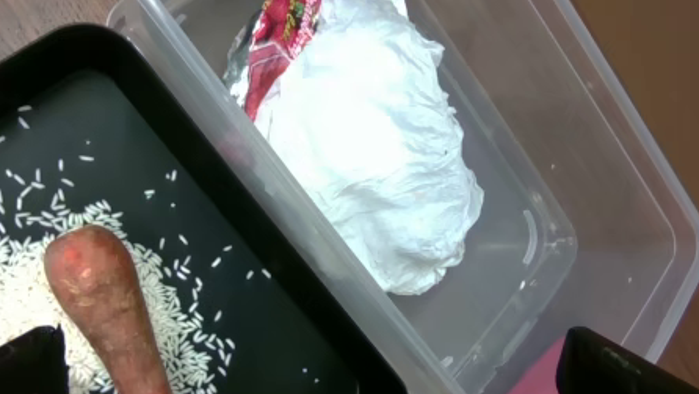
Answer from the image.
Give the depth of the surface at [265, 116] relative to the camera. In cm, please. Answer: Roughly 27.4 cm from the viewpoint.
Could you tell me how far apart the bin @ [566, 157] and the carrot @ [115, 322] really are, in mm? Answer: approx 286 mm
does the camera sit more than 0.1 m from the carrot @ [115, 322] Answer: yes
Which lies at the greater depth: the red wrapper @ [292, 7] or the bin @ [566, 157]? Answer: The bin, by depth.
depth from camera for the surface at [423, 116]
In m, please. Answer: Looks like 0.268 m.
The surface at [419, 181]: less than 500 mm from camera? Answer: yes
